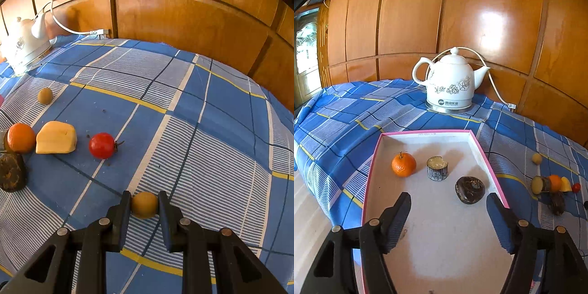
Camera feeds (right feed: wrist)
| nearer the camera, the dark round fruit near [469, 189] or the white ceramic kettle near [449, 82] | The dark round fruit |
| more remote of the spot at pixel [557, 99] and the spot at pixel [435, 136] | The spot at pixel [557, 99] |
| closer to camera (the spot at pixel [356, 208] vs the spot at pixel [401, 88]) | The spot at pixel [356, 208] |
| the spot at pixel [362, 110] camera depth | 416 mm |
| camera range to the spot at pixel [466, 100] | 398 mm |
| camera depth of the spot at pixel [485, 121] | 374 mm |
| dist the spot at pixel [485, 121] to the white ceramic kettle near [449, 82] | 148 mm |
